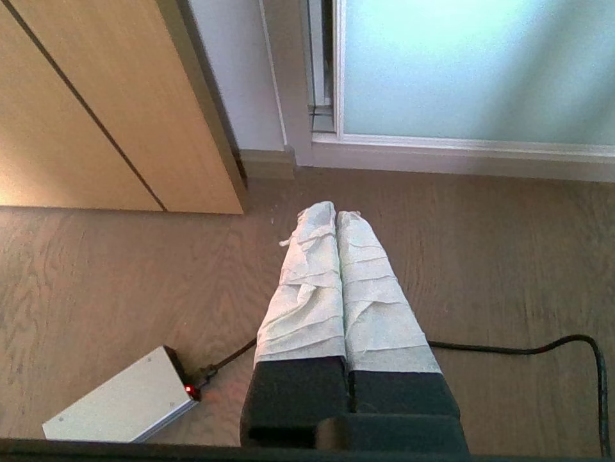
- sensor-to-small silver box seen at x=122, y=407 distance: 60.8 centimeters
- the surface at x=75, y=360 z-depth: 68.1 centimeters
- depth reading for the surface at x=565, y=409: 62.9 centimeters
